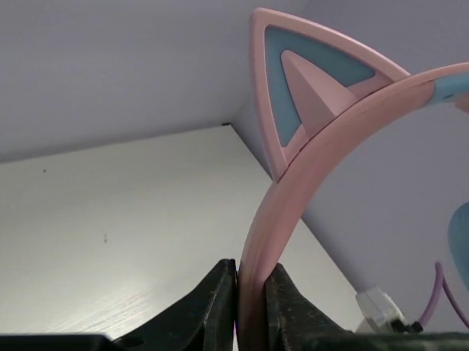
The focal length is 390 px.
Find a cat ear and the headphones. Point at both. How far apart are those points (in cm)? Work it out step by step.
Cat ear: at (313, 71), depth ≈ 12.1 cm
Headphones: at (326, 91), depth ≈ 12.1 cm
Offset in the image plane ≈ 0.7 cm
Depth offset = 12.1 - 12.1 = 0.0 cm
Distance = √(offset in the image plane² + depth offset²) = √(0.7² + 0.0²) = 0.7 cm
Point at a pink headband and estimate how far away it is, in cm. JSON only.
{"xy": [339, 114], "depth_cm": 12.0}
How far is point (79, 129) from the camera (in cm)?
69.6
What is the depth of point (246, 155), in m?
0.98
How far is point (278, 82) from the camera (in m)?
0.12
